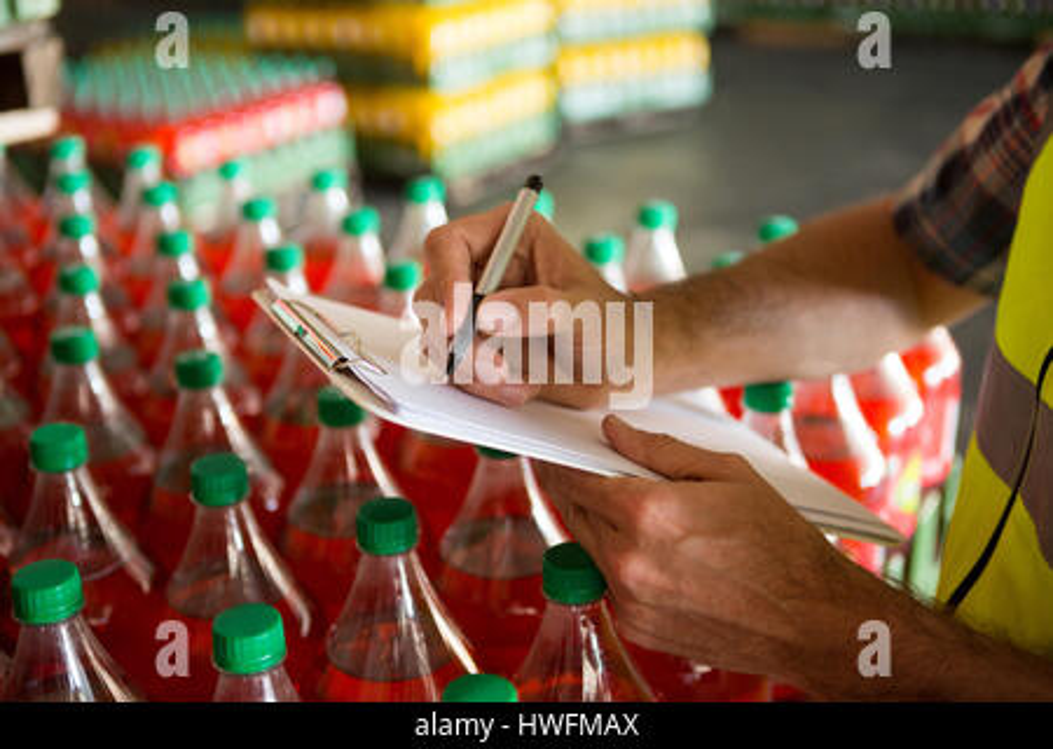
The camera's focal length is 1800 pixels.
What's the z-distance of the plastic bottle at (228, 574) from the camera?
Approximately 90.8 centimetres.

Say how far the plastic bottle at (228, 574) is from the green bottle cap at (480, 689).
21.4 centimetres or so.

